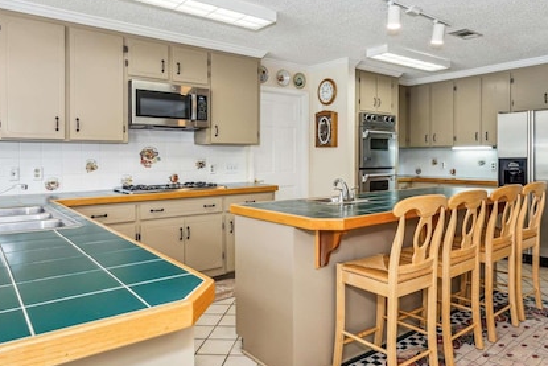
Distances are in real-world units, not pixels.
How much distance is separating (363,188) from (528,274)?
1.99 metres

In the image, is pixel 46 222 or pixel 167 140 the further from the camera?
pixel 167 140

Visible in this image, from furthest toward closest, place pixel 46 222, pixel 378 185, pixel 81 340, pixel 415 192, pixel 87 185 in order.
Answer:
pixel 378 185 → pixel 87 185 → pixel 415 192 → pixel 46 222 → pixel 81 340

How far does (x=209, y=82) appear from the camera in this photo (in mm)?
4366

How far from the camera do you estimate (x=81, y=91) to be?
3.72 m

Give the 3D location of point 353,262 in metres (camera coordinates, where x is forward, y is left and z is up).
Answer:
(2.36, -0.45, -0.43)

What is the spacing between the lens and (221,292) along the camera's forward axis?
3.82 m

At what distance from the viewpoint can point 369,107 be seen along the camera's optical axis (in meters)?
5.27

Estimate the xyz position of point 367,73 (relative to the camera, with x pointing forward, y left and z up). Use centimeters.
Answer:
(526, -120, 140)

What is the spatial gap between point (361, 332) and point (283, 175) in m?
2.94

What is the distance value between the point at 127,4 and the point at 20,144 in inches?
59.4

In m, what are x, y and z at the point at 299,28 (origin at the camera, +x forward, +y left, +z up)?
(3.76, -0.23, 1.39)

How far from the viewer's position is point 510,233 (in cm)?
283

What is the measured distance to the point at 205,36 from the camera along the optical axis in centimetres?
414

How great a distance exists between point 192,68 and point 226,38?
44cm

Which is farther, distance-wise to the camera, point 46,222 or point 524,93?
point 524,93

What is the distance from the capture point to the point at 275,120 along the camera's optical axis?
5.21 metres

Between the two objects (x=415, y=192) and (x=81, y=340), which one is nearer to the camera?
(x=81, y=340)

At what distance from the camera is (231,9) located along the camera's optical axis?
10.2 ft

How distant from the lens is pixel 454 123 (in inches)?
218

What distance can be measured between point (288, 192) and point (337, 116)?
43.8 inches

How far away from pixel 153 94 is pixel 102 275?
3080 millimetres

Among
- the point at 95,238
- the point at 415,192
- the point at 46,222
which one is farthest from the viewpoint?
the point at 415,192
